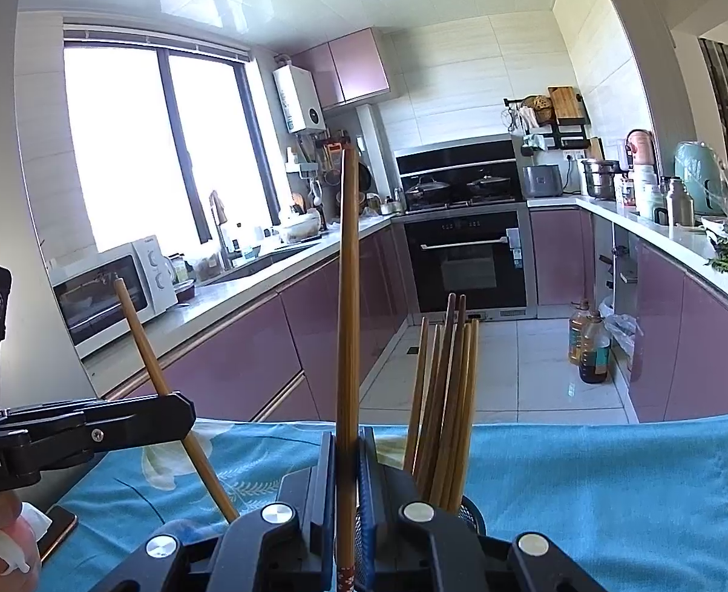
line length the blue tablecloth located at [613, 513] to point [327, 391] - 1.27m
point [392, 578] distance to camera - 0.06m
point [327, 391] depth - 1.42m
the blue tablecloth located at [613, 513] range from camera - 0.22m
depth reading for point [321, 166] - 2.57m
